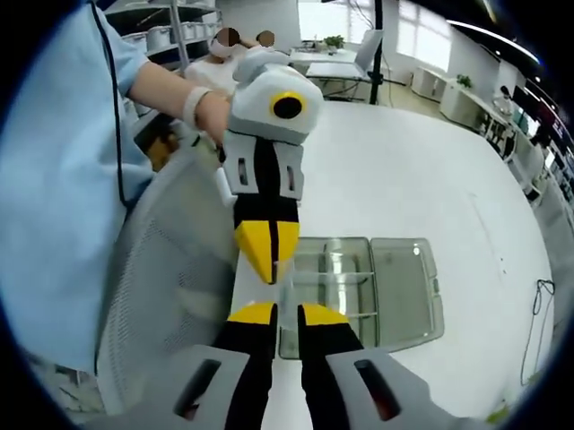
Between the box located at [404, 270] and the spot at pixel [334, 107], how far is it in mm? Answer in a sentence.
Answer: I get 608 mm.
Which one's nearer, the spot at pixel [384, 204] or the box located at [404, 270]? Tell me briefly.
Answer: The box located at [404, 270], I think.
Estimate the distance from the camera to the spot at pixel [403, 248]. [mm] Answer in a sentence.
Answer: Its depth is about 253 mm.
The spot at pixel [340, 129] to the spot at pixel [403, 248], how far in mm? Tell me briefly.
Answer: ~394 mm
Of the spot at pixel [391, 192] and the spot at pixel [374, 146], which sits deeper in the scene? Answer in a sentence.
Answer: The spot at pixel [374, 146] is more distant.
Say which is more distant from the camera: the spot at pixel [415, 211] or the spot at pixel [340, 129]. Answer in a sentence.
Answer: The spot at pixel [340, 129] is farther.
